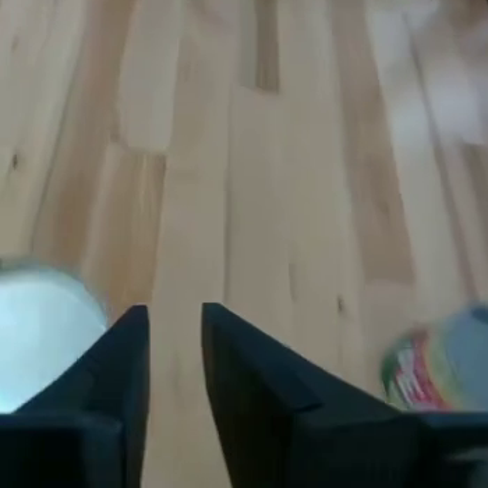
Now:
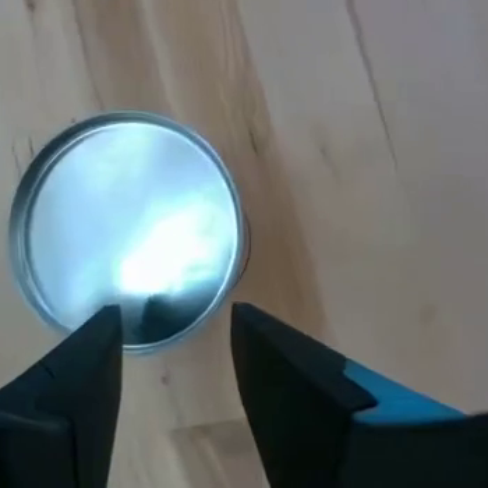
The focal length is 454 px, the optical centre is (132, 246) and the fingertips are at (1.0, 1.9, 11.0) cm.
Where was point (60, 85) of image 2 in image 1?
[6, 227]
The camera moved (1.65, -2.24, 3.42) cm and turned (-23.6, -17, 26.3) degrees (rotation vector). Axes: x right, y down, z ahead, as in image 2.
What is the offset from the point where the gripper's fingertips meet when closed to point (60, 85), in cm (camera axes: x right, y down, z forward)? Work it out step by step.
Match in image 1: (6, 227)
Lens distortion: small
Corrected for the turn = (6, 227) rotated by (23.6, 17, -26.3) degrees = (97, 68)
Parallax in x = 97 − 60 = 37 px
Pixels from centre = 97 − 132 = -35 px
Depth = (focal length × move right − pixels from centre × move ahead) ÷ parallax = (454 × 1.65 − (-35) × 3.42) ÷ 37 = (749.1 − (-119.7)) ÷ 37 = 868.8 ÷ 37 = 23.5 cm
Right of the camera = (x − centre x) × depth ÷ focal length = (60 − 132) × 23.5 ÷ 454 = -3.7 cm
Down from the camera = (y − centre y) × depth ÷ focal length = (85 − 246) × 23.5 ÷ 454 = -8.3 cm
From the fingertips = (right, down, depth) − fingertips = (-3.7, -8.3, 23.5) − (1.0, 1.9, 11.0) = (-4.7, -10.2, 12.5) cm
If I closed now, would that point be between the fingertips? no
